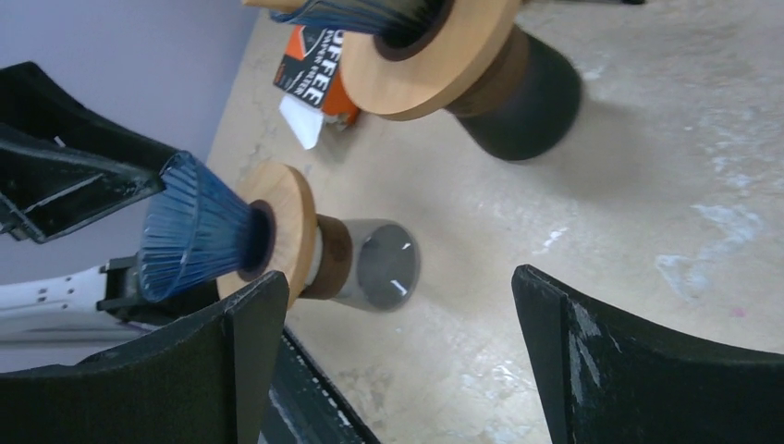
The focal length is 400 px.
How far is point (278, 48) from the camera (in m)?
0.60
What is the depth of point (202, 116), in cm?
74.4
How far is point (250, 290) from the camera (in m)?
0.11
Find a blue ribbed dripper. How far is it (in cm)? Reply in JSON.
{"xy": [200, 222], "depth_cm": 23.3}
